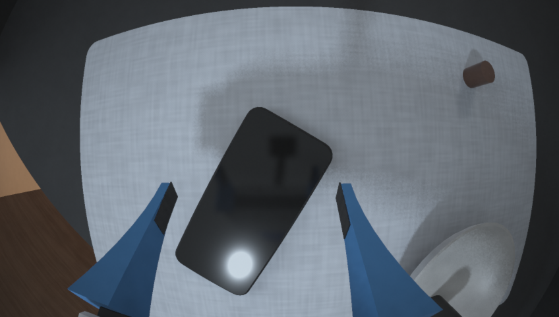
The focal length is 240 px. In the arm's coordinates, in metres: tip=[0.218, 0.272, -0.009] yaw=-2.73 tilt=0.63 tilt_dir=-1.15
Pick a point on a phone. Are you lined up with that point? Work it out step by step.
Phone: pixel (252, 200)
Spot straight below the gripper: (261, 177)
Gap right in the image ≈ -0.007 m
Gap up in the image ≈ -0.018 m
Image right, in the arm's axes = (cos(yaw), sin(yaw)) = (cos(-2.73), sin(-2.73)) = (-0.916, -0.400)
Image up, in the arm's axes = (-sin(yaw), cos(yaw)) = (0.400, -0.916)
Move = gap right · image right + gap up · image up = -0.007 · (-0.916, -0.400) + (-0.018) · (0.400, -0.916) = (-0.001, 0.019) m
Goal = tip + move = (0.218, 0.272) + (-0.001, 0.019) = (0.217, 0.291) m
Distance to move = √((-0.001)² + 0.019²) = 0.019 m
Lined up (within 0.02 m)? 0.019 < 0.02, so yes
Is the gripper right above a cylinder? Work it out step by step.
Cylinder: pixel (478, 74)
Spot straight below the gripper: (261, 177)
Gap right in the image ≈ 0.207 m
Gap up in the image ≈ 0.095 m
Image right, in the arm's axes = (cos(yaw), sin(yaw)) = (cos(-2.73), sin(-2.73)) = (-0.916, -0.400)
Image up, in the arm's axes = (-sin(yaw), cos(yaw)) = (0.400, -0.916)
Move = gap right · image right + gap up · image up = 0.207 · (-0.916, -0.400) + 0.095 · (0.400, -0.916) = (-0.152, -0.170) m
Goal = tip + move = (0.218, 0.272) + (-0.152, -0.170) = (0.066, 0.102) m
Distance to move = √((-0.152)² + (-0.170)²) = 0.228 m
Lined up (within 0.02 m)? 0.228 ≥ 0.02, so no
